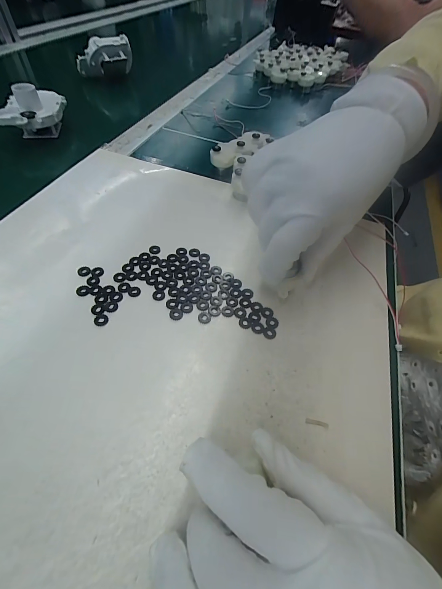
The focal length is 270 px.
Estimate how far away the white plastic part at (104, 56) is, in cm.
50.1
